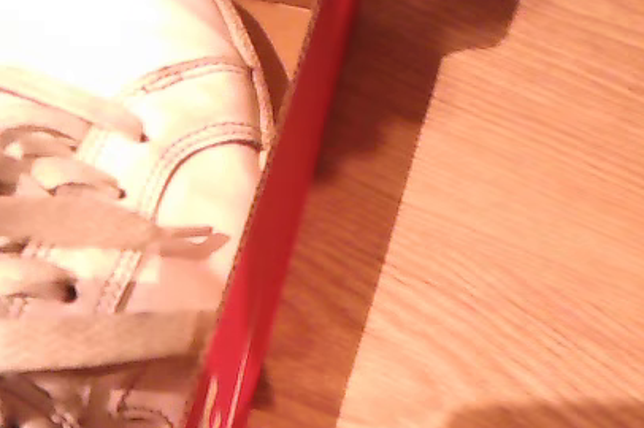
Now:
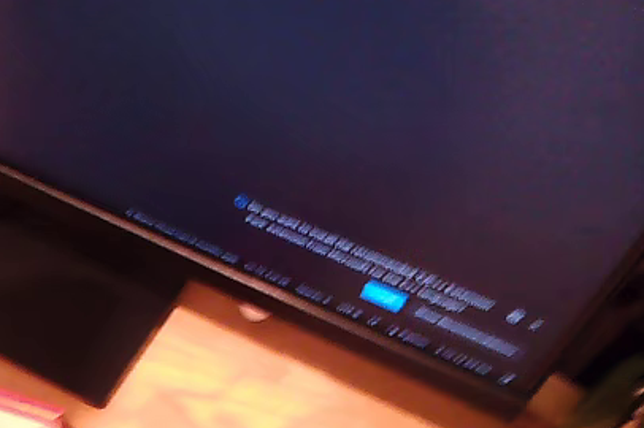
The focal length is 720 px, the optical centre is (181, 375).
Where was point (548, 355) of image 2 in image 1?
out of view
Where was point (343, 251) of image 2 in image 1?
out of view
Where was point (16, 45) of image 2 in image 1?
out of view
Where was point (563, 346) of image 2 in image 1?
out of view
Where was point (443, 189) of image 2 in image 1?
out of view
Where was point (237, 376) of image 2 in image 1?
out of view
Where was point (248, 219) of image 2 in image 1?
out of view
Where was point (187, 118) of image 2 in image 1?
out of view
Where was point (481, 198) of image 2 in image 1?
out of view
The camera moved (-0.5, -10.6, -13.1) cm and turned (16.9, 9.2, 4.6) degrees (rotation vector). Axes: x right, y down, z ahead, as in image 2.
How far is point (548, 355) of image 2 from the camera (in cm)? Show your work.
Same point in image 1: out of view, so can't triangulate
Depth by eye ~ 26.4 cm
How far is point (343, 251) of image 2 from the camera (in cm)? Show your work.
Same point in image 1: out of view, so can't triangulate
Depth by eye ~ 27.4 cm
